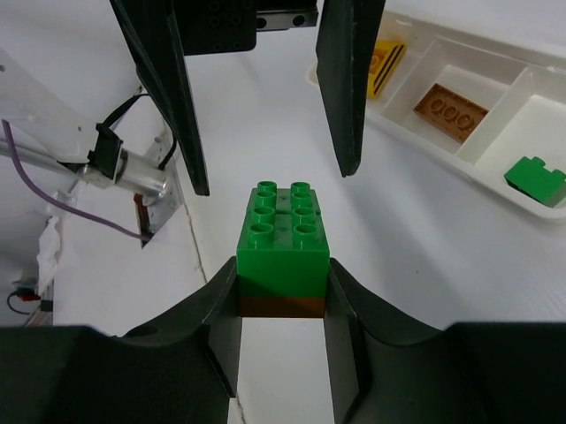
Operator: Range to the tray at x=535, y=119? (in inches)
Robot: It's 10.8 in away.
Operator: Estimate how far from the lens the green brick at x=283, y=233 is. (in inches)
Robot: It's roughly 5.0 in from the lens.
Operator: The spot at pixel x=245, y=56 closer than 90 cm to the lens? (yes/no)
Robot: Yes.
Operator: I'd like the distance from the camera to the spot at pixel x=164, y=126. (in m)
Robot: 0.682 m from the camera.
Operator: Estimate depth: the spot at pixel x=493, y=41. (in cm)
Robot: It's about 25.6 cm away.
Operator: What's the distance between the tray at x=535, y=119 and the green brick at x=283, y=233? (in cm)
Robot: Just about 26.0 cm.
